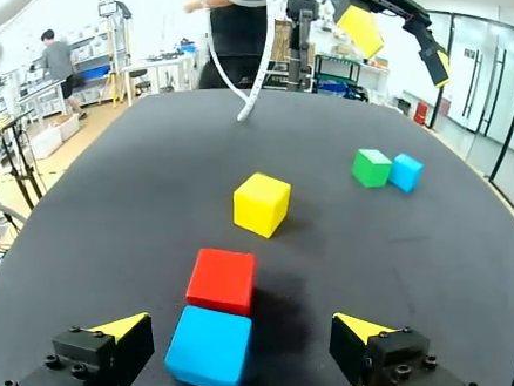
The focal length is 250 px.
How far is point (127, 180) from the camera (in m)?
0.227
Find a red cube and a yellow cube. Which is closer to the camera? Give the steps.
Red cube: at (223, 277), depth ≈ 11.5 cm
Yellow cube: at (262, 197), depth ≈ 16.1 cm
Comparison: 11.5 < 16.1
Answer: red cube
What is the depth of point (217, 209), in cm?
19.8
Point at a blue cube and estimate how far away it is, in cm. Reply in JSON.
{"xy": [208, 350], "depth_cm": 8.9}
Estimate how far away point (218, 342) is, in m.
0.092
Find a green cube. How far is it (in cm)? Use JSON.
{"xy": [372, 168], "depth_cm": 22.0}
